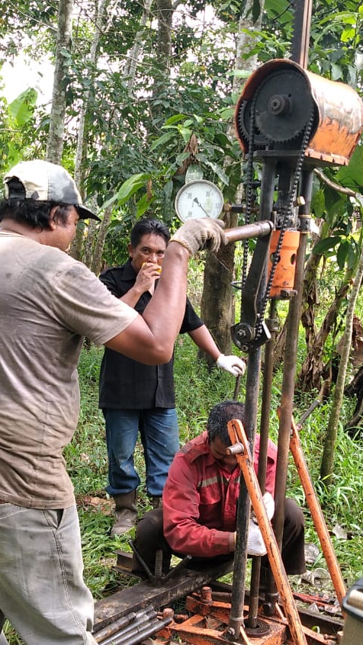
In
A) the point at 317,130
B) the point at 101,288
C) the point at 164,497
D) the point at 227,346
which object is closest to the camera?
the point at 101,288

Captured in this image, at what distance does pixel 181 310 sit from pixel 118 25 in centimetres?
891

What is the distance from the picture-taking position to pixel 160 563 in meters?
3.13

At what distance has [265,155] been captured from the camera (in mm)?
2515

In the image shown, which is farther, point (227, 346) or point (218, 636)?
point (227, 346)

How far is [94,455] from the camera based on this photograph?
5.12 meters

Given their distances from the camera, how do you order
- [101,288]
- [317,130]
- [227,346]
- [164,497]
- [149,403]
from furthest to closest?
[227,346]
[149,403]
[164,497]
[317,130]
[101,288]

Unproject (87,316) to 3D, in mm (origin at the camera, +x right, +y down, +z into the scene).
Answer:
(-270, -15, 2014)

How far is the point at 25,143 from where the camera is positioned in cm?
1011

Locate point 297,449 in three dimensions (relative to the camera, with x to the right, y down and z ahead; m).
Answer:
(0.47, 0.51, 2.79)

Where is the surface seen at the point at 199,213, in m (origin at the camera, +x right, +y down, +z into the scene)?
(0.07, -0.43, 2.79)

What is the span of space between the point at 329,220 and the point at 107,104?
9.19 feet

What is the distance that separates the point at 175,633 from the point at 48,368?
4.99 feet

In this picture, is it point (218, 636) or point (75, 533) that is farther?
point (218, 636)

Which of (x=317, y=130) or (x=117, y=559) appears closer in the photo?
(x=317, y=130)

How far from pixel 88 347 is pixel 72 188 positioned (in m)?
6.49

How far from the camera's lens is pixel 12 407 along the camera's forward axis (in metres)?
2.05

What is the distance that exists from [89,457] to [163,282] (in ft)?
10.7

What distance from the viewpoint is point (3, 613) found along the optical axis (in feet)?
7.34

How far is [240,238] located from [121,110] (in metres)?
5.13

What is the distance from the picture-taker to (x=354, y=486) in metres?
4.51

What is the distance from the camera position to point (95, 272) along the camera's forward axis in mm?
8612

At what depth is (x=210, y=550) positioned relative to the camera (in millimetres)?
2999
